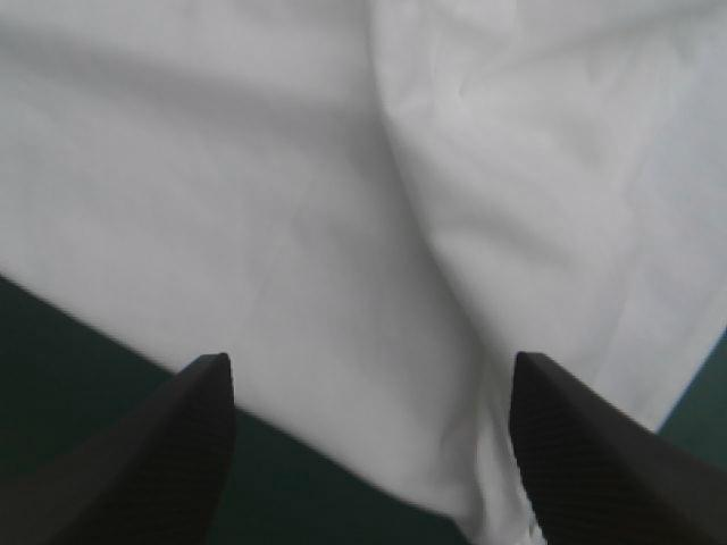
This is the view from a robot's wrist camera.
The range from the camera to point x=378, y=386 is 22.8 centimeters.
The direct distance between point x=312, y=419 and point x=48, y=48 works out to 19.8 centimeters.
The distance from point x=636, y=175 to point x=716, y=351 is 7.0 centimeters.
Point x=48, y=48 is at a depth of 24.8 centimeters.
When point x=636, y=175 and point x=312, y=419 are compared by camera distance, the farther is point x=312, y=419.
The photo places point x=51, y=36 at a depth of 24.7 centimeters.
